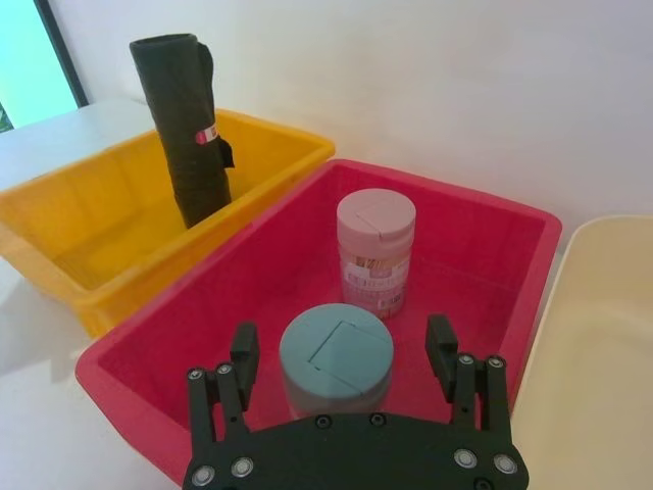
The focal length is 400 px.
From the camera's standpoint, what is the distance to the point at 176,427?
0.159 metres

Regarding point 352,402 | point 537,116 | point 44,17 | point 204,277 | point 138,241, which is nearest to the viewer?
point 352,402

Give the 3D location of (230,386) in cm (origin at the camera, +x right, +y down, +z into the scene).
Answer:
(-3.5, 5.0, 14.2)

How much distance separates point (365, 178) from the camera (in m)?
0.315

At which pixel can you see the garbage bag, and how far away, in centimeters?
(189,127), 30.8 centimeters

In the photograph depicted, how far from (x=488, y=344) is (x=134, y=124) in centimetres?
55.2

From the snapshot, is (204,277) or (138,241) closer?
(204,277)

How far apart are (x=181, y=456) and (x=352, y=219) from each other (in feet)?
0.492

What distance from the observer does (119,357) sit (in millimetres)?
198

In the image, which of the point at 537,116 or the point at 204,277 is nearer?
the point at 204,277

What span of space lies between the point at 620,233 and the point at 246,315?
0.252m

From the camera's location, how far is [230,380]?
0.144m

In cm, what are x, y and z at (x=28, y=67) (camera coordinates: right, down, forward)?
(-64.8, -38.3, 85.8)

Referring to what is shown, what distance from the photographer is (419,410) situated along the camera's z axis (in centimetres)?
23.2

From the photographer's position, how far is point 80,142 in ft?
1.738

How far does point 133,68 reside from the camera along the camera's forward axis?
614 mm

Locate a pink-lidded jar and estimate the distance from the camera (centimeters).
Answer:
(377, 250), 23.8 centimeters

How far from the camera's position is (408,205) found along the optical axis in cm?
25.0

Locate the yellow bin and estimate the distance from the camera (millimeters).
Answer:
(93, 218), 364 millimeters

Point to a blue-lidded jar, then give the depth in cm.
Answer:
[337,357], 16.7 cm

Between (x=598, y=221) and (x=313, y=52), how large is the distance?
0.295 m
